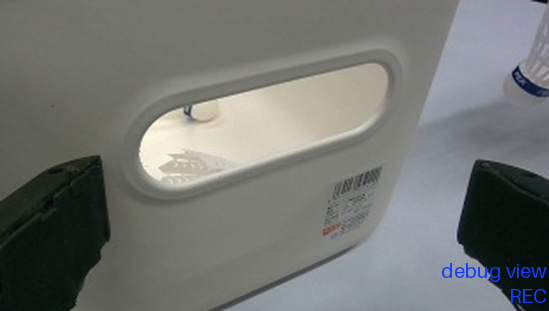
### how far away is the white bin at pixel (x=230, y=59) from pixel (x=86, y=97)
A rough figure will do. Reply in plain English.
About 0.04 metres.

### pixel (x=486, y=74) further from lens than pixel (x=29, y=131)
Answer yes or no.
Yes.

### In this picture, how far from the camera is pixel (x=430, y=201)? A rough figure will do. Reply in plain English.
The depth is 0.23 metres.

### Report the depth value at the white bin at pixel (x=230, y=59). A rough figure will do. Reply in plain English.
Looks like 0.09 metres.

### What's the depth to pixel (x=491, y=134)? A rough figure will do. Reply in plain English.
I'd estimate 0.29 metres.

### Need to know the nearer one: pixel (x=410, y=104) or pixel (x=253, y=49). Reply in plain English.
Pixel (x=253, y=49), by the look of it.

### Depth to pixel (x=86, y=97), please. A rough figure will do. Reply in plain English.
Roughly 0.08 metres from the viewpoint.

